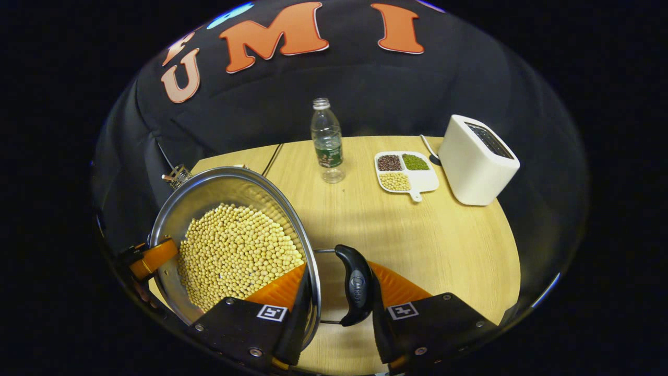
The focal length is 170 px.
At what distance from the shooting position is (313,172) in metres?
0.471

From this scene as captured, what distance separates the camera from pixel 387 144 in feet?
1.683

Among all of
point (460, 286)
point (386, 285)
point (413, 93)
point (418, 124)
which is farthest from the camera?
point (418, 124)

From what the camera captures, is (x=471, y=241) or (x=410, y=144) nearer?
(x=471, y=241)

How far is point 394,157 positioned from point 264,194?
1.306 ft

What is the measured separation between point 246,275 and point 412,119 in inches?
28.10

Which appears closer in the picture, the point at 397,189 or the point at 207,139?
the point at 397,189

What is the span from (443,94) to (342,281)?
29.04 inches

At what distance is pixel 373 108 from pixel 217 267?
662 millimetres

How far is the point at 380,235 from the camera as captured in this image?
32.3 centimetres

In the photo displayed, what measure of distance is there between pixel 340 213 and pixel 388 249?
0.134 m

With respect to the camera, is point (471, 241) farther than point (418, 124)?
No

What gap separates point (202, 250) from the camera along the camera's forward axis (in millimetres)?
174

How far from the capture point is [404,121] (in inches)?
21.46

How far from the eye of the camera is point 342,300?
254 mm

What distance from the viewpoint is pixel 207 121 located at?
0.530 metres

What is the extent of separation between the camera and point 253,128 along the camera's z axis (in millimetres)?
599

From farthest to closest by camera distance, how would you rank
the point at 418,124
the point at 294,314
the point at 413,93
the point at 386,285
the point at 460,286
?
the point at 418,124 → the point at 413,93 → the point at 460,286 → the point at 386,285 → the point at 294,314

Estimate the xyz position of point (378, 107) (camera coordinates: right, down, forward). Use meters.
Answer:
(0.169, -0.392, 0.510)

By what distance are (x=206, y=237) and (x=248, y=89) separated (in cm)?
58.9

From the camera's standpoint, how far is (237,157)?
615mm

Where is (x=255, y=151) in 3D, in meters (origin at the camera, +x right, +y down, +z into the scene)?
(-0.302, -0.240, 0.614)

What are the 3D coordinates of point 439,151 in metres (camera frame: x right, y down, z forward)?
(0.321, -0.178, 0.411)
